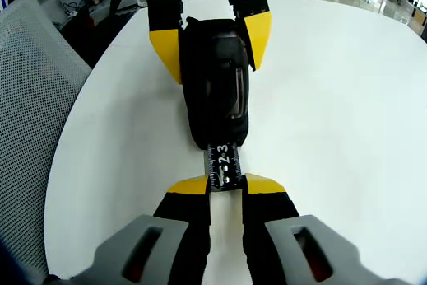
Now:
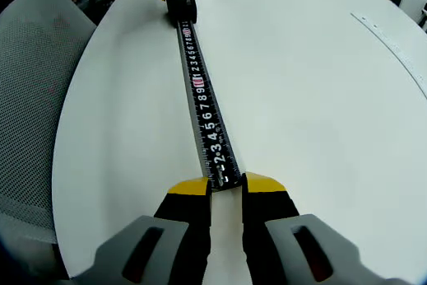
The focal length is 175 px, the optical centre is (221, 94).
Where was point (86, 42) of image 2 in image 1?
[75, 96]
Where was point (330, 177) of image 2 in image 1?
out of view
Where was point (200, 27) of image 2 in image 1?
[250, 160]
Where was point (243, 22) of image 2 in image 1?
[324, 155]
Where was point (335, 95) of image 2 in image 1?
out of view
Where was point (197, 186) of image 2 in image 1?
on the gripper
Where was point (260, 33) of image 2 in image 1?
[345, 187]
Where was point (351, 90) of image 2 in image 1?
out of view
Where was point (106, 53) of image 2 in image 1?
[89, 156]
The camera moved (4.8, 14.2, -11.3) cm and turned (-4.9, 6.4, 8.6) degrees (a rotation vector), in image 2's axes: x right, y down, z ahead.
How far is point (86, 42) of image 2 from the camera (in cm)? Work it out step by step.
Same point in image 1: (75, 96)
Lens distortion: too large to triangulate
Depth by eye ~ 29.8 cm
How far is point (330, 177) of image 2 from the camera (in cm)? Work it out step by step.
Same point in image 1: out of view, so can't triangulate
Depth by eye ~ 11.6 cm
